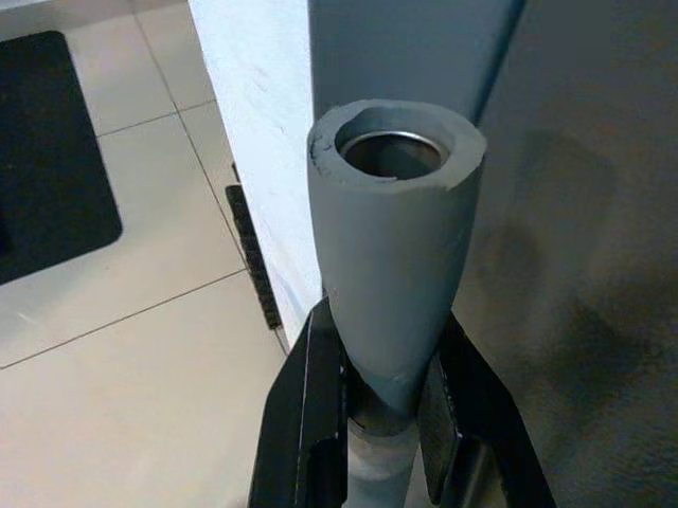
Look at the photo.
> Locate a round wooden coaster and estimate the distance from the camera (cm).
Round wooden coaster not visible.
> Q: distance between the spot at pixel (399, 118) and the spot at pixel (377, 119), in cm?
0.3
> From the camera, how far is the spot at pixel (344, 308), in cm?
6.6
